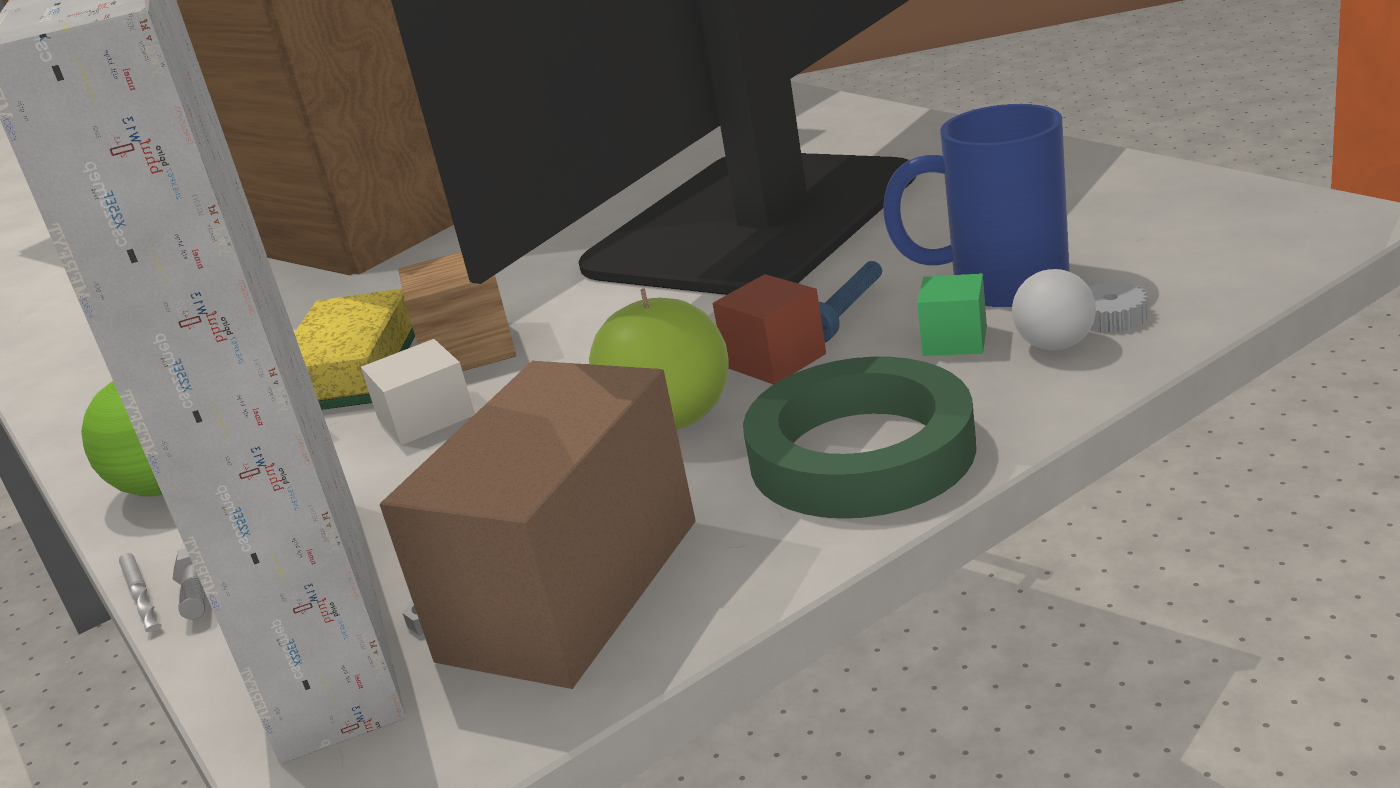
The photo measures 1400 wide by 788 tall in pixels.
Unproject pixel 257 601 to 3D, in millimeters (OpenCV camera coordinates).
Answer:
(-165, 77, 504)

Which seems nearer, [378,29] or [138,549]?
[138,549]

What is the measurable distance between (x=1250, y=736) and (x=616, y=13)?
1.14 meters

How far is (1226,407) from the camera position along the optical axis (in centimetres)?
207.9

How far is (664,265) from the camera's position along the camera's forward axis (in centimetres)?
88.8

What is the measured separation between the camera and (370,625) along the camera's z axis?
524 millimetres

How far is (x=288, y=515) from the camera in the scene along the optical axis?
49.4 cm

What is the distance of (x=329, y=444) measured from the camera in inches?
25.42

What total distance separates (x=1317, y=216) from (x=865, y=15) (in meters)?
0.39

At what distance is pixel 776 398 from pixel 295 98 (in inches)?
18.22

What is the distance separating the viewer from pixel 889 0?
3.514 feet

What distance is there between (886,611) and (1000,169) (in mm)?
270

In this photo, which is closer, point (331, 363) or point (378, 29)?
point (331, 363)

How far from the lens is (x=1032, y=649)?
5.510ft

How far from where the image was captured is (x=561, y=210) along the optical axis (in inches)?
30.42

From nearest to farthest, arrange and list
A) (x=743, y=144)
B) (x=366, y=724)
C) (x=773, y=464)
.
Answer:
(x=366, y=724), (x=773, y=464), (x=743, y=144)

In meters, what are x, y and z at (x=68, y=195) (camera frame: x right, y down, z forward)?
(-0.199, -0.062, 0.425)
